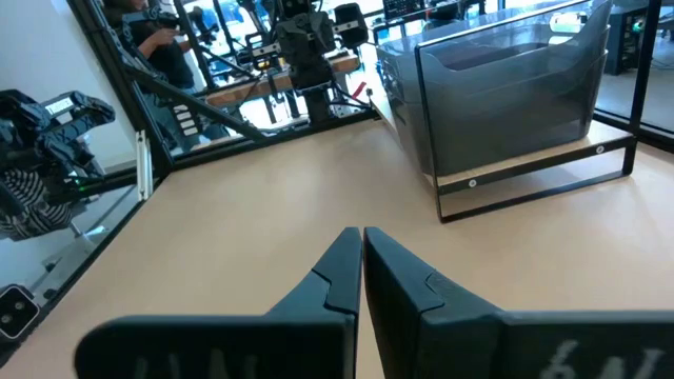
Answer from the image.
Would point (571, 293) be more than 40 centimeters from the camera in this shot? No
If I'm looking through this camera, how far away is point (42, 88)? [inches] Approx. 112.9 inches
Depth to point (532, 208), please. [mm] Approx. 345 millimeters
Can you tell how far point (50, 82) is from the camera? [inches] Approx. 113.6 inches
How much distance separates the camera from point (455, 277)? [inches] Approx. 11.5 inches
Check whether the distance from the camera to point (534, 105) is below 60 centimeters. Yes
